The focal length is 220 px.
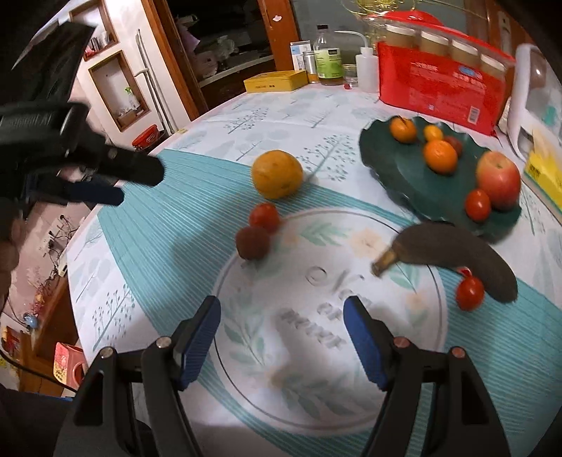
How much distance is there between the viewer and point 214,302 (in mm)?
106

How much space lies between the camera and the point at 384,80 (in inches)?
12.37

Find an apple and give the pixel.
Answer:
(499, 180)

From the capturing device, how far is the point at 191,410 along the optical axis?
12.3 centimetres

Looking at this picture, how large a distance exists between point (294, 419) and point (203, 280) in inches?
5.77

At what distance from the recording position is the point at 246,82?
54.0 cm

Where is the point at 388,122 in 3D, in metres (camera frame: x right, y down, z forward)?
(0.164, -0.185, 0.265)

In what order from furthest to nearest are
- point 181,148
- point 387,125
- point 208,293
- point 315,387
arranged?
1. point 181,148
2. point 387,125
3. point 208,293
4. point 315,387

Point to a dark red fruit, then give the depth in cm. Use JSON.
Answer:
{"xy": [252, 242], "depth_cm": 17.8}

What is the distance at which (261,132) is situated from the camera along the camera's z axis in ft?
1.147

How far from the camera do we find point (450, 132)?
23.6cm

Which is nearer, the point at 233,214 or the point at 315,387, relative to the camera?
the point at 315,387

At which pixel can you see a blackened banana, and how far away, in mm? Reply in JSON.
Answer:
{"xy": [463, 253], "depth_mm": 127}

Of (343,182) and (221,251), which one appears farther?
(343,182)

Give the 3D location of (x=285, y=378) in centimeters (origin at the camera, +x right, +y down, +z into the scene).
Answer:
(0.2, 9.8, 13.2)

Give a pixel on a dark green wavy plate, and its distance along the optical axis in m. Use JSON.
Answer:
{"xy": [389, 165], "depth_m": 0.226}

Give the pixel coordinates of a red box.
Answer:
(439, 88)

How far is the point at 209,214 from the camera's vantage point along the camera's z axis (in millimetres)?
247

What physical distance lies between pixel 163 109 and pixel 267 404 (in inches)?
65.21

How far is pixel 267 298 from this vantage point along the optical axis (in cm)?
17.3

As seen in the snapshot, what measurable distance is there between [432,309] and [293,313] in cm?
11.4

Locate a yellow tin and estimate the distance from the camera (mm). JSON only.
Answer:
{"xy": [277, 81], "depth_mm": 487}

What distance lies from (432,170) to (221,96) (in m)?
1.468
